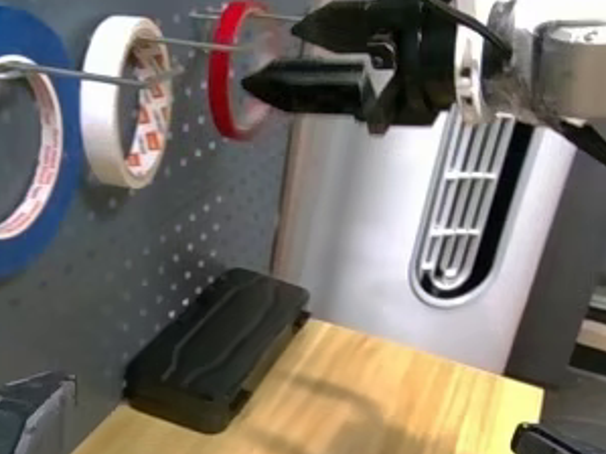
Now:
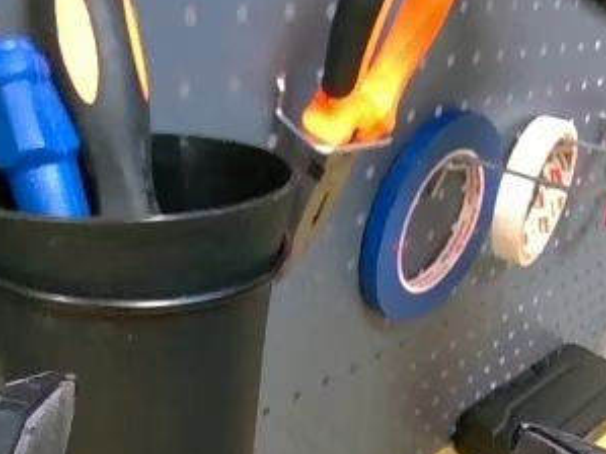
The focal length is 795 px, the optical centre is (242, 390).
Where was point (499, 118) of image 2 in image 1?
[56, 18]
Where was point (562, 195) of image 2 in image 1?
[165, 105]
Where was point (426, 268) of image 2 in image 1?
[16, 209]
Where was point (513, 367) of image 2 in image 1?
[176, 304]
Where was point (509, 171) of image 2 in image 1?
[85, 77]
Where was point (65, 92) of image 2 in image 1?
out of view
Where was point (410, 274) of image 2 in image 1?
out of view
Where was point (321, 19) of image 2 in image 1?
out of view
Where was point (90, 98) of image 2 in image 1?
out of view
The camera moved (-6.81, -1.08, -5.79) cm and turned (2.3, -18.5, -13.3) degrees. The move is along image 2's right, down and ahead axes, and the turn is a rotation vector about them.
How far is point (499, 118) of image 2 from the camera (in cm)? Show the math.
Match in image 1: (56, 18)
Lens distortion: small
With the camera's turn undone = (56, 18) rotated by (-2.3, 18.5, 13.3) degrees = (400, 56)
Parallax in x = 400 − 499 = -99 px
Pixels from centre = 400 − 242 = 158 px
Depth = (focal length × move right − pixels from centre × move ahead) ÷ parallax = (795 × (-6.81) − 158 × (-5.79)) ÷ (-99) = (-5413.95 − (-914.82)) ÷ (-99) = -4499.13 ÷ (-99) = 45.4 cm
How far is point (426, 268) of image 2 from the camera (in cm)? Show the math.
Match in image 1: (16, 209)
Lens distortion: small
With the camera's turn undone = (16, 209) rotated by (-2.3, 18.5, 13.3) degrees = (319, 231)
Parallax in x = 319 − 426 = -107 px
Pixels from centre = 319 − 242 = 77 px
Depth = (focal length × move right − pixels from centre × move ahead) ÷ parallax = (795 × (-6.81) − 77 × (-5.79)) ÷ (-107) = (-5413.95 − (-445.83)) ÷ (-107) = -4968.12 ÷ (-107) = 46.4 cm
